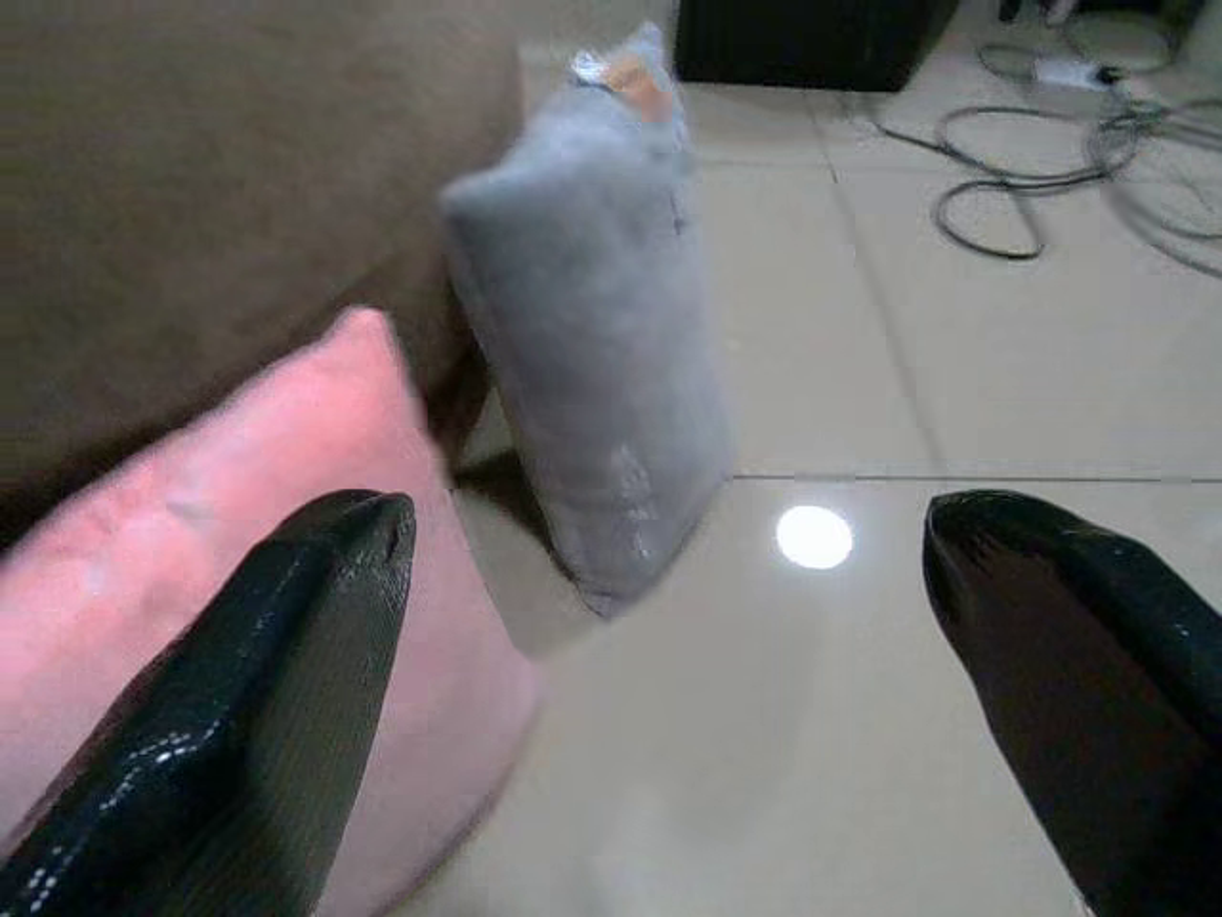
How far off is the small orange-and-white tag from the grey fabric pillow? 18 cm
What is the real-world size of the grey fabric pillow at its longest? 40 cm
